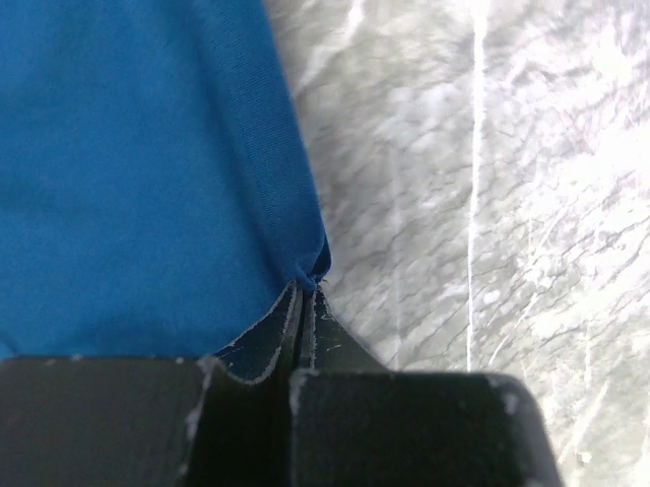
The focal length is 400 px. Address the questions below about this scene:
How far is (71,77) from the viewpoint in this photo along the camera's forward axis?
14.9cm

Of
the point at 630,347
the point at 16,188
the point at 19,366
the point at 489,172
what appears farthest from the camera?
the point at 630,347

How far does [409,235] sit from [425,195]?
21 millimetres

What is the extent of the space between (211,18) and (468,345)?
0.197m

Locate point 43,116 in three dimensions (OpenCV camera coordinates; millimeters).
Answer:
(-107, -49, 149)

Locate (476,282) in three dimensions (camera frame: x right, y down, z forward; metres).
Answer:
(0.080, 0.019, 0.207)

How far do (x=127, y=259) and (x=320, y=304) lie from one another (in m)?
0.095

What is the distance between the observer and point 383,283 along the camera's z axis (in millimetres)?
198

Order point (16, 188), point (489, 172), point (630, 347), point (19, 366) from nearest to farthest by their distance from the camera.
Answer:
point (19, 366) → point (16, 188) → point (489, 172) → point (630, 347)

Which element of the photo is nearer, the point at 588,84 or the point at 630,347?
the point at 588,84

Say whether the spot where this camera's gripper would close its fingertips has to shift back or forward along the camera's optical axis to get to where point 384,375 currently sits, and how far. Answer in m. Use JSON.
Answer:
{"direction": "back", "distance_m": 0.116}

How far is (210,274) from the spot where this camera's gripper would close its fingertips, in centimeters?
5.2

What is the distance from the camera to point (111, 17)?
147 millimetres

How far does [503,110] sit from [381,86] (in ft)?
0.204

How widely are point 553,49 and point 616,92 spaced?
0.044 m

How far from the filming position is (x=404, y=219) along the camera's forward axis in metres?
0.193

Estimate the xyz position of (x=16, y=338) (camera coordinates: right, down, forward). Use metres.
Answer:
(-0.128, 0.039, 0.164)

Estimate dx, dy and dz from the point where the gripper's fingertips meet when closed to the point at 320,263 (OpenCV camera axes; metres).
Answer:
(0.005, -0.010, 0.032)

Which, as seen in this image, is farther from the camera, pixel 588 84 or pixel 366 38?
pixel 588 84

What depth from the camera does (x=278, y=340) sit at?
0.091 m

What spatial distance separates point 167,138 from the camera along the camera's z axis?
6.30 inches

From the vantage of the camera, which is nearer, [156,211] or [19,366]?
[19,366]

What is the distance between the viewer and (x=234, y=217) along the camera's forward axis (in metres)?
0.172

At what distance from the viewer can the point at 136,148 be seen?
0.158m

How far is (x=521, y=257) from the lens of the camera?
209 millimetres

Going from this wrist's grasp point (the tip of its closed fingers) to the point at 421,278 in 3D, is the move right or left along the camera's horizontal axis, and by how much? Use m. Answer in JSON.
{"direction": "right", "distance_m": 0.056}

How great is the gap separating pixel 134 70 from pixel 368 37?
9.8 cm
